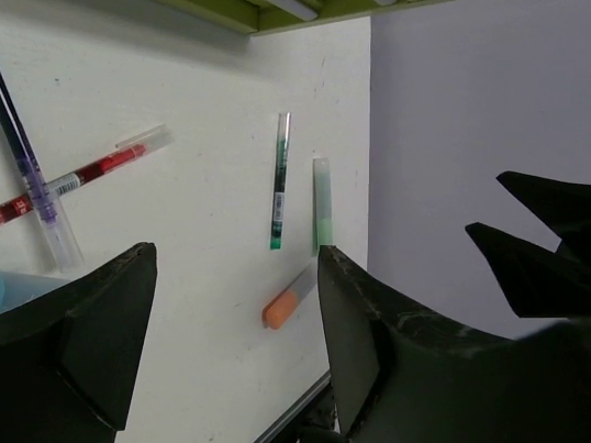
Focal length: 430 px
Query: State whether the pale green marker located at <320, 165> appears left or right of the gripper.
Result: Right, no doubt.
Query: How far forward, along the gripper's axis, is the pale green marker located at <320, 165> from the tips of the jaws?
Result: 0.283 m ahead.
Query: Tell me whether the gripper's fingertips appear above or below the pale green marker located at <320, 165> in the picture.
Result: In the picture, the gripper's fingertips are below the pale green marker located at <320, 165>.
